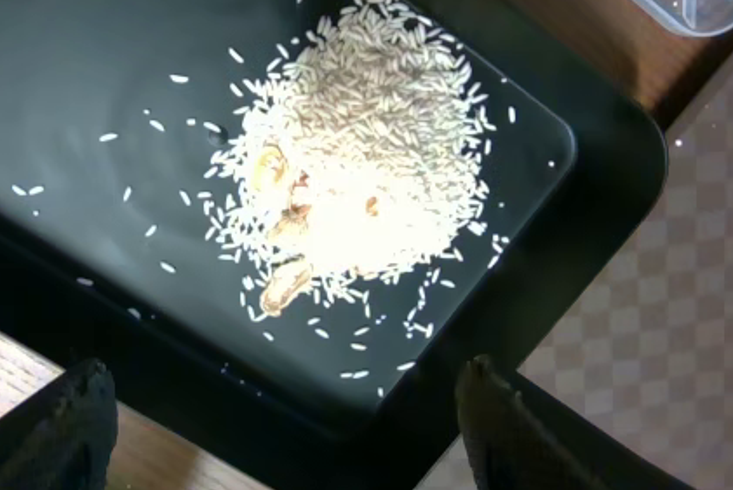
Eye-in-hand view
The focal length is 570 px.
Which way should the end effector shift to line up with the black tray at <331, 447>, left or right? The black tray at <331, 447>? right.
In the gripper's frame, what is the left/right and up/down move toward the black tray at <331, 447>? You'd move 22 millimeters right and 139 millimeters down.
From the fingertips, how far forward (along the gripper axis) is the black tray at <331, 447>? Around 101 millimeters forward.
